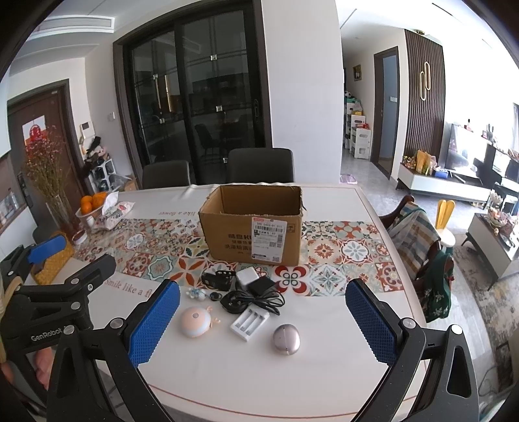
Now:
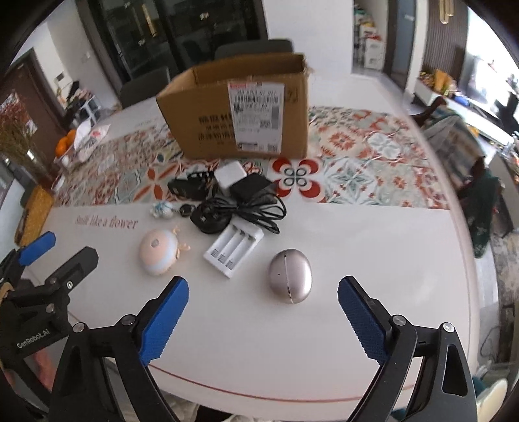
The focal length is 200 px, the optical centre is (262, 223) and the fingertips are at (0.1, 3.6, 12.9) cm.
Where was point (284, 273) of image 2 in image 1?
[283, 337]
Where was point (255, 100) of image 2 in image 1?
[268, 229]
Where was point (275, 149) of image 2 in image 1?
[277, 260]
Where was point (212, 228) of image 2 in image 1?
[236, 310]
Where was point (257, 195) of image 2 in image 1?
[266, 291]
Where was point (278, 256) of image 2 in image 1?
[279, 328]
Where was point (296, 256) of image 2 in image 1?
[290, 328]
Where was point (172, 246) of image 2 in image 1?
[207, 319]
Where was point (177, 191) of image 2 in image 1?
[208, 282]
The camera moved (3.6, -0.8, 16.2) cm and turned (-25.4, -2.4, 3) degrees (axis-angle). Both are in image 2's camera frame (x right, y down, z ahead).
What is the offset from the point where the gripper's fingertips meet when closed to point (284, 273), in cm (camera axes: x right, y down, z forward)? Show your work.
Match in image 1: (283, 337)
Lens distortion: too large to triangulate
Depth by eye ≈ 21.3 cm
Right of the camera = (x - centre x) × depth / focal length = (284 - 262) × 21.3 / 200 = 2.3 cm
Down from the camera = (y - centre y) × depth / focal length = (273 - 223) × 21.3 / 200 = 5.3 cm
Offset = (right, down, depth) - fingertips = (2.3, 5.3, 21.3) - (0.1, 3.6, 12.9) = (2.2, 1.7, 8.4) cm
If I closed now, would that point be between the fingertips? no
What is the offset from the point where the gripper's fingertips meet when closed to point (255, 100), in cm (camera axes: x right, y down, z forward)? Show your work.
Match in image 1: (268, 229)
Lens distortion: too large to triangulate
Depth by eye ≈ 23.3 cm
Right of the camera ≈ -1.0 cm
Down from the camera ≈ -16.6 cm
Offset = (right, down, depth) - fingertips = (-1.0, -16.6, 23.3) - (0.1, 3.6, 12.9) = (-1.1, -20.2, 10.4) cm
If I closed now, would that point be between the fingertips? no
